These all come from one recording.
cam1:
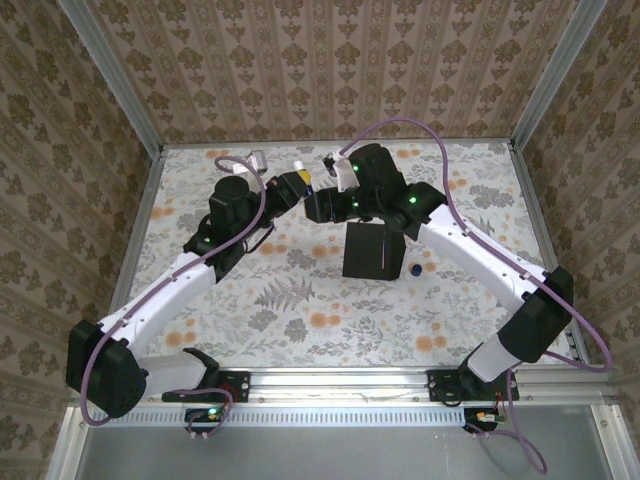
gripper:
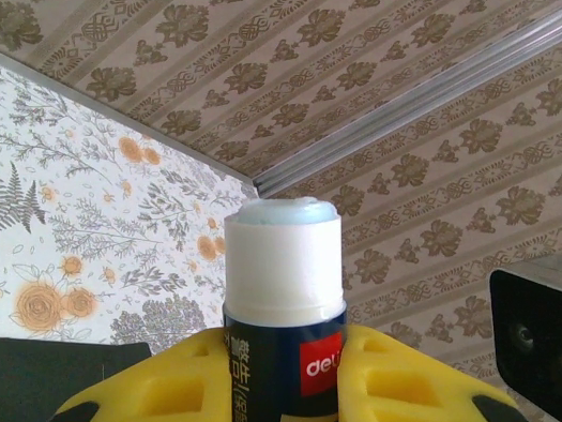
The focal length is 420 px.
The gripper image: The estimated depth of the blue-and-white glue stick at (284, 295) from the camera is 2.9 inches.
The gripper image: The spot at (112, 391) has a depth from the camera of 2.7 inches.
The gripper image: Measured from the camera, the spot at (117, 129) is 22.6 inches away.
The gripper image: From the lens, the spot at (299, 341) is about 2.9 inches away.
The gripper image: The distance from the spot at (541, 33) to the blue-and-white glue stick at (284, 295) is 32.9 inches.
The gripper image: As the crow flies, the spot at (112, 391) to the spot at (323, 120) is 30.5 inches.
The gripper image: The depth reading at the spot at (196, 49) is 22.2 inches.
